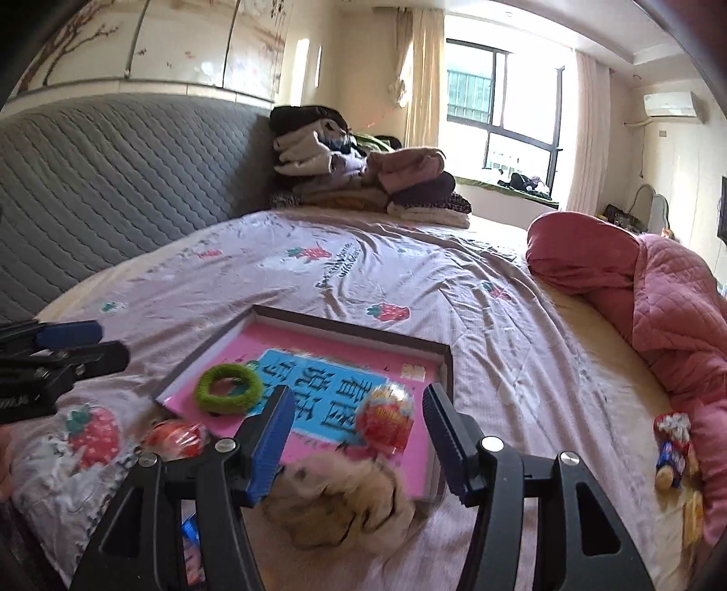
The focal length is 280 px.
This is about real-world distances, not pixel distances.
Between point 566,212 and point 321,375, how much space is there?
82.0 cm

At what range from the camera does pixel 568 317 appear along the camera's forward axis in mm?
510

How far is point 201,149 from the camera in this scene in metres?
0.80

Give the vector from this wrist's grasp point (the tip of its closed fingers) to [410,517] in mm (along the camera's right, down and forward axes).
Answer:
(28, 82, 5)

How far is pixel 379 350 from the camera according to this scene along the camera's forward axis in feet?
1.25

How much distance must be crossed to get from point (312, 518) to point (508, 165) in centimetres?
366.3

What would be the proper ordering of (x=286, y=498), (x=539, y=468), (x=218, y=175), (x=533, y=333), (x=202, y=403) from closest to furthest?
(x=539, y=468), (x=286, y=498), (x=202, y=403), (x=533, y=333), (x=218, y=175)

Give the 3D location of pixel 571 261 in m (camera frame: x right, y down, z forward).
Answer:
(0.590, -0.159, 0.606)

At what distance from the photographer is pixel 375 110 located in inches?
84.68

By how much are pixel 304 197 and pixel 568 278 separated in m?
1.19

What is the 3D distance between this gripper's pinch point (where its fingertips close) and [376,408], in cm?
11.4

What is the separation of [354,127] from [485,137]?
5.250ft

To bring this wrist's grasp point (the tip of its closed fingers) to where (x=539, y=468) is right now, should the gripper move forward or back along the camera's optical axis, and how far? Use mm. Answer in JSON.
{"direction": "back", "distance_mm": 66}

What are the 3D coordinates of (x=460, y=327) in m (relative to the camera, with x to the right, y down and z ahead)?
(0.167, 0.015, 0.446)

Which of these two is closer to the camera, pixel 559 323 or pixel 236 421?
pixel 236 421

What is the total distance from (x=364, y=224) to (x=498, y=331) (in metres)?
0.61

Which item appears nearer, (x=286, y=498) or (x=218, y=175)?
(x=286, y=498)

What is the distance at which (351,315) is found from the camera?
46.0 centimetres

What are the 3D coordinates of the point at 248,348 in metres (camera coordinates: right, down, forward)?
(-0.155, 0.042, 0.364)

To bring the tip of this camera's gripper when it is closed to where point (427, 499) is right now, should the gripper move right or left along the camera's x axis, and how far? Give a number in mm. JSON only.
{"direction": "right", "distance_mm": 48}

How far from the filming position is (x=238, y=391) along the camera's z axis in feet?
0.96

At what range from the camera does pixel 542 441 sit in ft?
0.80

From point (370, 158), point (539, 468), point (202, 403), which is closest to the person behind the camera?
point (539, 468)

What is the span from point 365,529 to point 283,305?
39.1 cm

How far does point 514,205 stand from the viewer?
2344 millimetres

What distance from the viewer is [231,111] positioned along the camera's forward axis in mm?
906

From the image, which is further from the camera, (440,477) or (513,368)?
(513,368)
